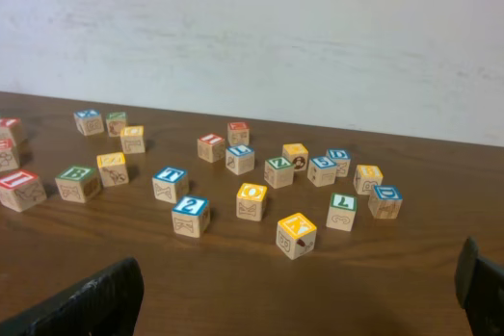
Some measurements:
<question>What's the along-axis gap between the gripper tips and the big red-framed cube near (210, 143)?</question>
<answer>About 35.1 cm.</answer>
<question>Tell me the gap between the fingertips and the yellow-topped cube near (296, 230).</question>
<answer>About 21.6 cm straight-line.</answer>
<question>How much distance separates the camera from the wooden cube near (20, 191)?</question>
<answer>32.8 cm, roughly.</answer>
<question>Lateral offset direction of the big red-framed cube near (210, 143) relative to the TCP: left or right?</question>
<answer>Should be left.</answer>
<question>Where is the wooden cube near (20, 191) left-right relative to the gripper fingers, and how far?</question>
<answer>Best guess: 29.4 cm to the left.</answer>
